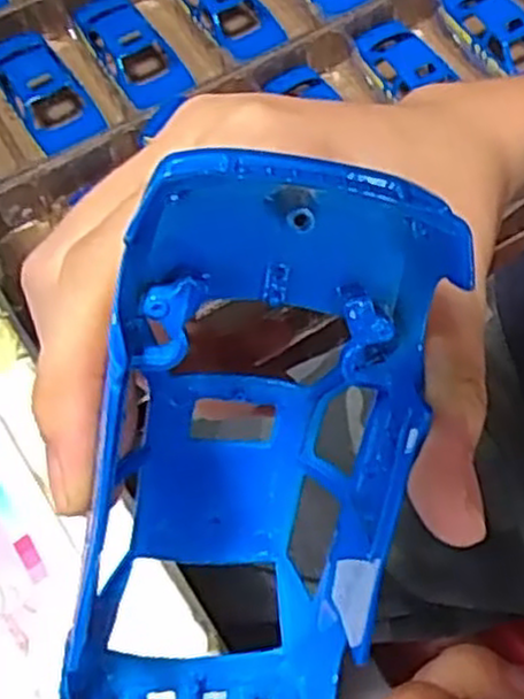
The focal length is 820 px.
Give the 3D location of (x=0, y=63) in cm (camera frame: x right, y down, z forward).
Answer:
(-18.6, -20.7, 60.1)

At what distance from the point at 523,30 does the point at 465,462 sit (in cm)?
53.6

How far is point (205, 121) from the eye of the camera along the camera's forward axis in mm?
154

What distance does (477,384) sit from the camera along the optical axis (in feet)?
0.473

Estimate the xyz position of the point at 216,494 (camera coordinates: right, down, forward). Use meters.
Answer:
(-0.009, 0.029, 0.183)

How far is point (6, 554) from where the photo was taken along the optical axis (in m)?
0.265

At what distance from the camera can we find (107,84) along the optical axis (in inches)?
23.57

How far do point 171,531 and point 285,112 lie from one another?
91 millimetres

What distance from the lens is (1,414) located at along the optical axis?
28.0 centimetres

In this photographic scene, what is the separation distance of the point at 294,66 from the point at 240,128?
1.526 ft

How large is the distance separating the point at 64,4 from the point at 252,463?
0.540m

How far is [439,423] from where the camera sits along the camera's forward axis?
13.7 centimetres

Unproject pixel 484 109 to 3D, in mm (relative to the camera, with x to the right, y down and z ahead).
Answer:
(57, -62, 201)

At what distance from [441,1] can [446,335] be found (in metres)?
0.535

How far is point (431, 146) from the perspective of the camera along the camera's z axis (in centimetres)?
17.3

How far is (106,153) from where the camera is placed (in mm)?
563

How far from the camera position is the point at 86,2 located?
0.628 meters
